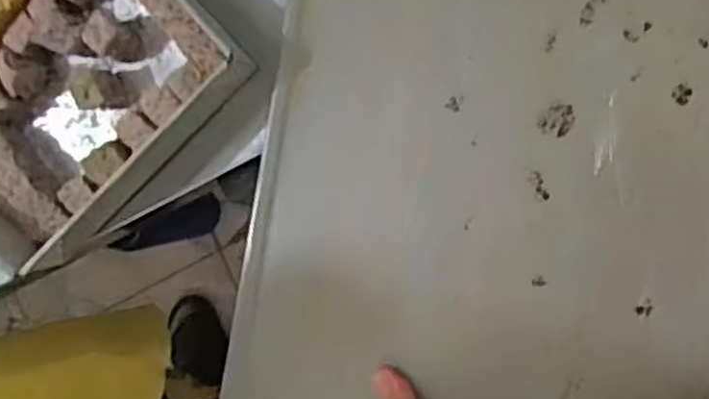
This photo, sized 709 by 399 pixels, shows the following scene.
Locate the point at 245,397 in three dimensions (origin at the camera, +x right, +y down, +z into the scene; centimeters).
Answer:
(-6.6, 12.9, 52.9)

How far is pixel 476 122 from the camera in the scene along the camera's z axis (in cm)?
48.9

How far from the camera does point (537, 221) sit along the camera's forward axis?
1.573 feet

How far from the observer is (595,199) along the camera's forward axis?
1.532ft

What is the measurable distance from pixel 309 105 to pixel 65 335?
0.348 metres

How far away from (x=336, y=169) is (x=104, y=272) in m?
1.143

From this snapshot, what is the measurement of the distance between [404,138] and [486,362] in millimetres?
157

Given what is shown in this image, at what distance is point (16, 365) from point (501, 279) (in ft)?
1.364

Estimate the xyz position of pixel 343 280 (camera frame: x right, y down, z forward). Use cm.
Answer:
(-0.4, 5.3, 51.1)

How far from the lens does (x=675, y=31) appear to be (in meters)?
0.443

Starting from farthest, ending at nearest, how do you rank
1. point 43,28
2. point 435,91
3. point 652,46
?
point 43,28
point 435,91
point 652,46

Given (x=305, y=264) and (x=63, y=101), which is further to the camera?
(x=63, y=101)

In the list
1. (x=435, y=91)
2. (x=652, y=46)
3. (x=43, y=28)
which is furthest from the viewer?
(x=43, y=28)

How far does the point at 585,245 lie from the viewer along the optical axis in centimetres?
47.2

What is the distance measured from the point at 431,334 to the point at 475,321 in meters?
0.030

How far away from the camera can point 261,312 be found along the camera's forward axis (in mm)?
527

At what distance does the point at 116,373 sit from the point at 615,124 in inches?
21.82

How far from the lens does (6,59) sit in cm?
58.1

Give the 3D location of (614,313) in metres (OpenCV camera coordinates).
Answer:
(0.168, 0.075, 0.466)

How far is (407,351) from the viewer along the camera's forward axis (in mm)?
503

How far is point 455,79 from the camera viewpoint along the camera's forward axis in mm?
490

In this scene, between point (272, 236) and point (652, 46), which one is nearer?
point (652, 46)

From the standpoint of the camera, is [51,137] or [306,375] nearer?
[306,375]
